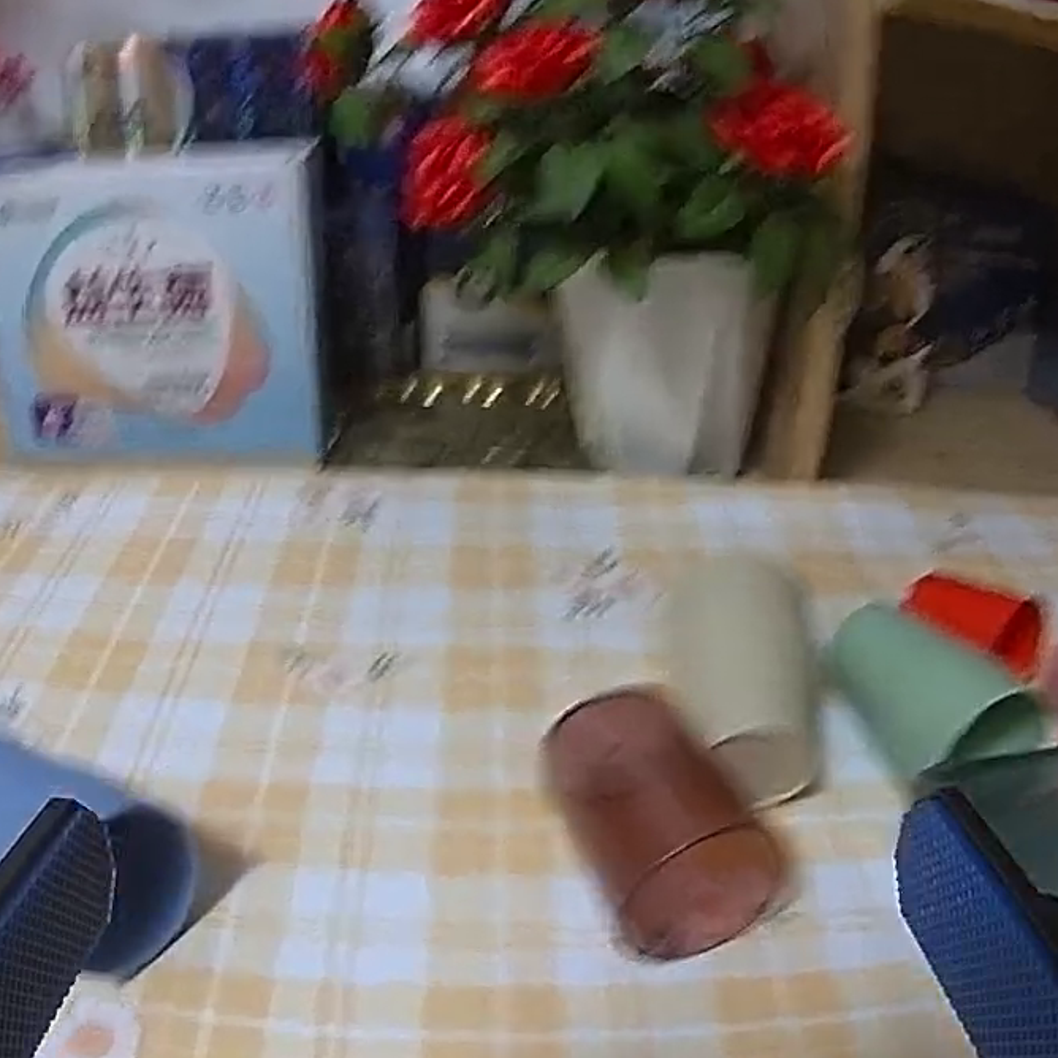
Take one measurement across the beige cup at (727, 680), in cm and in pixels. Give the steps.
Physical size ≈ 7.4 cm
Edges: (659, 680), (821, 680)
Size in the image = 821 - 659 = 162 px
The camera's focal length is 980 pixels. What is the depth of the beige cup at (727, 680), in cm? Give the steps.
Distance = focal length × physical size / size in the image = 980 × 7.4 / 162 = 44.8 cm
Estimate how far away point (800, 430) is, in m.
0.663
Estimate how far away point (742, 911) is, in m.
0.350
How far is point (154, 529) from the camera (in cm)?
61.1
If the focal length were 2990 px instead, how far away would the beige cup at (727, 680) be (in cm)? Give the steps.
Distance = focal length × physical size / size in the image = 2990 × 7.4 / 162 = 136.6 cm
